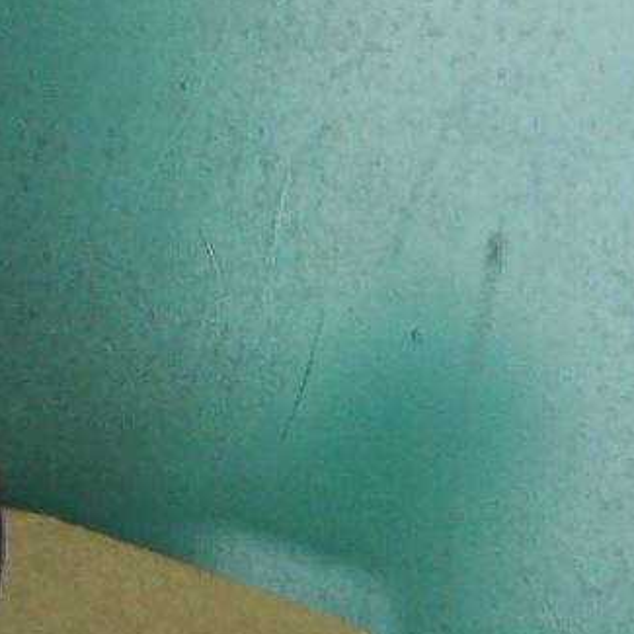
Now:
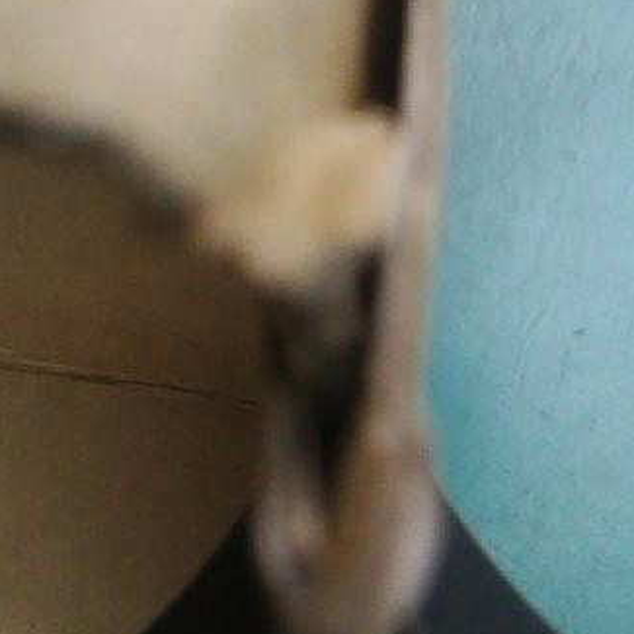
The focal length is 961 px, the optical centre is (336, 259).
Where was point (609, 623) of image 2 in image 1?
out of view
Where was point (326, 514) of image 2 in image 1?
on the gripper
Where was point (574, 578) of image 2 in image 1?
out of view
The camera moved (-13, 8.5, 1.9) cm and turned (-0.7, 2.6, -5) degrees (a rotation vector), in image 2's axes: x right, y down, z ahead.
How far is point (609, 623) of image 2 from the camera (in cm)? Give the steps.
In image 1: out of view, so can't triangulate
Estimated depth ≈ 28.7 cm
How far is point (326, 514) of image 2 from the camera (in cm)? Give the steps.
In image 1: it moves with the camera, so can't triangulate
Estimated depth ≈ 10.4 cm
